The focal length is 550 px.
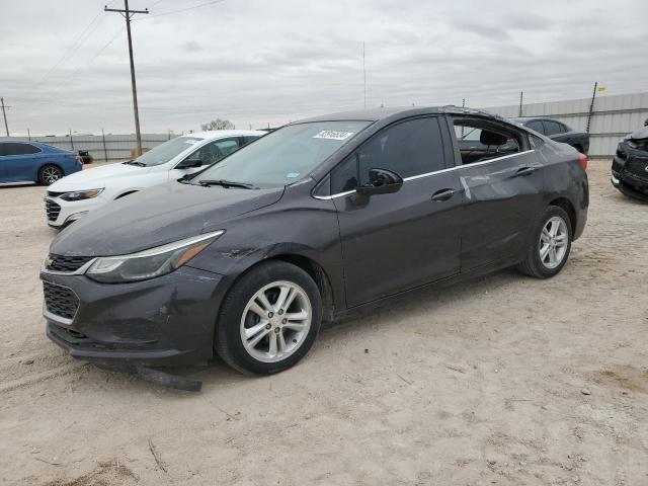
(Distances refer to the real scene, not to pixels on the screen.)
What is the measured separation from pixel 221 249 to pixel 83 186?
5.52 meters

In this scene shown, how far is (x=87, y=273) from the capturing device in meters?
3.12

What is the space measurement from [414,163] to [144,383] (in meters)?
2.45

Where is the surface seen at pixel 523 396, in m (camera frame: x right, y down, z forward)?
(1.13, 0.87, 3.10)

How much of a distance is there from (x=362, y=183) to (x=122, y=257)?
165 cm

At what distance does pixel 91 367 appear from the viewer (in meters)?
3.63

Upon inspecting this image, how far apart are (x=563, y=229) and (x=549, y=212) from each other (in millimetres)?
350

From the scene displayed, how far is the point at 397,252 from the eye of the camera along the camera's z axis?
154 inches

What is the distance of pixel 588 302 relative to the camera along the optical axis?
4609 mm

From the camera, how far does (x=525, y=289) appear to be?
197 inches

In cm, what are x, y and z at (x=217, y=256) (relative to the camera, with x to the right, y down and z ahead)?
(-61, 8, 314)

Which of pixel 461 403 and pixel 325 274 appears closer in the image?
pixel 461 403

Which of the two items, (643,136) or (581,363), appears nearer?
(581,363)

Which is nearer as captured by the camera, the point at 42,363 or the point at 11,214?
the point at 42,363

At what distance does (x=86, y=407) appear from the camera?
3.14m

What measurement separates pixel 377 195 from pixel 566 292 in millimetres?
2206

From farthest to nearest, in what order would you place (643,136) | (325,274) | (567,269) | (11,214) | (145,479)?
(11,214), (643,136), (567,269), (325,274), (145,479)

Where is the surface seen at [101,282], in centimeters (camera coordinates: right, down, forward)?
(-124, 22, 306)

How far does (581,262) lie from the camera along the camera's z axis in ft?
19.0

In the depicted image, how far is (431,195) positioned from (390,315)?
103 cm

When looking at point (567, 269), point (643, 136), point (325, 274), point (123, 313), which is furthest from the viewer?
point (643, 136)

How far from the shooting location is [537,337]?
155 inches

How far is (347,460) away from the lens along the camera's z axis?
8.46 ft
